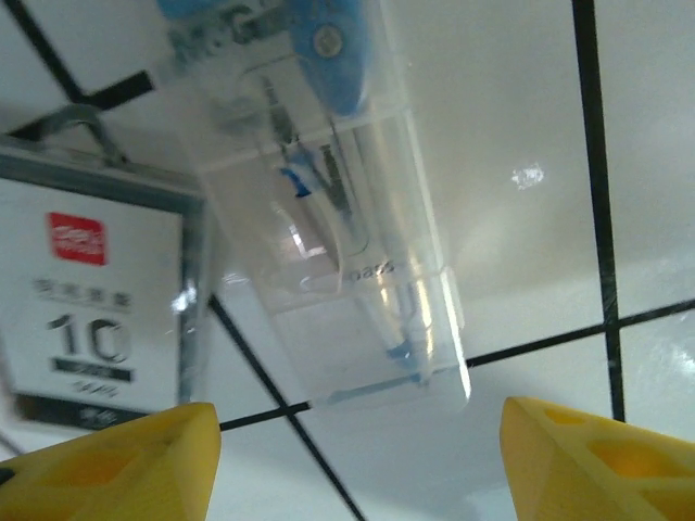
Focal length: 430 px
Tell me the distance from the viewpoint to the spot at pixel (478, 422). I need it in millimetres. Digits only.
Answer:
140
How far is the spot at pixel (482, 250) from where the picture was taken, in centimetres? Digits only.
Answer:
10.6
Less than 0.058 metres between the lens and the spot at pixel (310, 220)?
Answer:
no
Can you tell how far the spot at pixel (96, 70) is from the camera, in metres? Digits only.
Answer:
0.085
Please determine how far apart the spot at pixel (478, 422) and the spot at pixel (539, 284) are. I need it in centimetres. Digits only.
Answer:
5.5
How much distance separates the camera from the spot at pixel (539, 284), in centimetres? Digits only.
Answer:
11.1
